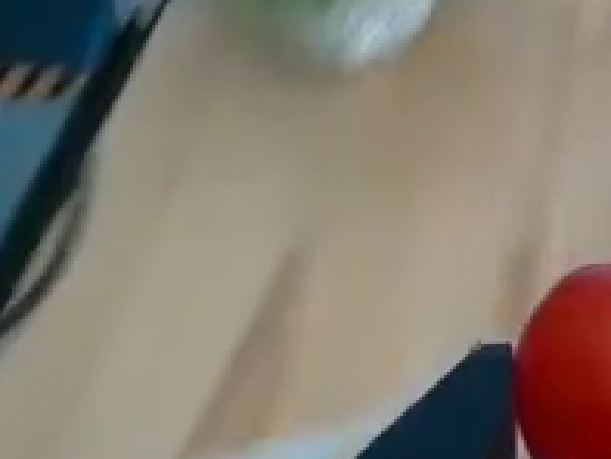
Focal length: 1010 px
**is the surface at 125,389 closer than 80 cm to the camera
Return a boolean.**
true

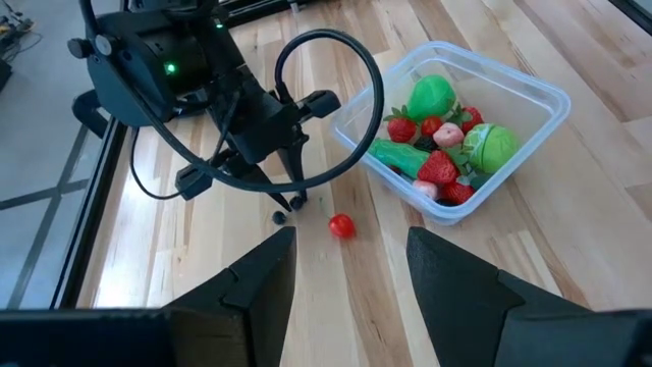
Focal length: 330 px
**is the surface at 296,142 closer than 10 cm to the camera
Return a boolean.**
false

